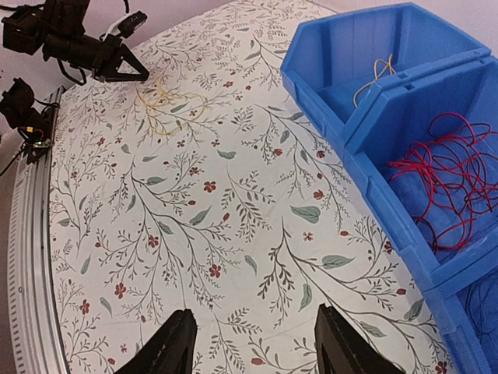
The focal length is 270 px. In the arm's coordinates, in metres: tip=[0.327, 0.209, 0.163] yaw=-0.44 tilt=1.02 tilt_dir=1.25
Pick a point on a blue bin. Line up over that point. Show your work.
Blue bin: pixel (334, 51)
Going straight down, the gripper lands at: (283, 328)
Error right in the picture ~ 0.103 m
Error up in the picture ~ 0.315 m
Picture right, in the arm's axes = (cos(yaw), sin(yaw)) = (cos(-0.44), sin(-0.44)) = (0.905, -0.426)
Picture up, in the arm's axes = (-sin(yaw), cos(yaw)) = (0.426, 0.905)
Move = error right * picture right + error up * picture up = 0.103 * (0.905, -0.426) + 0.315 * (0.426, 0.905) = (0.227, 0.241) m
Goal = tip + move = (0.327, 0.209) + (0.227, 0.241) = (0.554, 0.450) m
Length of the move = sqrt(0.227**2 + 0.241**2) = 0.331 m
Lined up already (within 0.02 m)? 0.331 >= 0.02, so no
